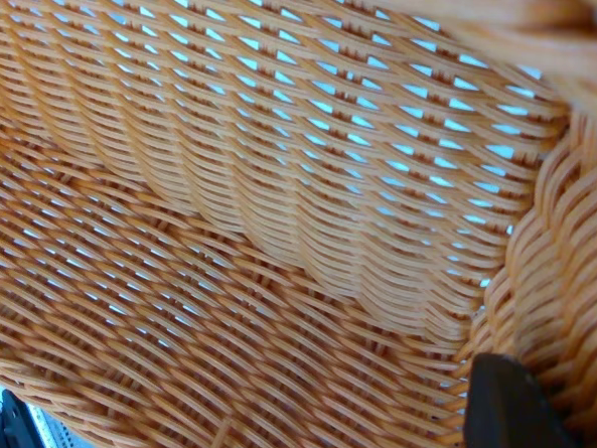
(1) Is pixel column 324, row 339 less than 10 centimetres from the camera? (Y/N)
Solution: N
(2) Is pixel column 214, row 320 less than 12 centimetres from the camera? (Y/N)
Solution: N
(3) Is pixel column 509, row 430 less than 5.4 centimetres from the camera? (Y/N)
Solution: N
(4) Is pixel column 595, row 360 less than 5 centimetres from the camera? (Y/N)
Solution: N
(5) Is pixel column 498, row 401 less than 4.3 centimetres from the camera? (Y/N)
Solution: N
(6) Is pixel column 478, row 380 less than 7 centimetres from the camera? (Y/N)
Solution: N
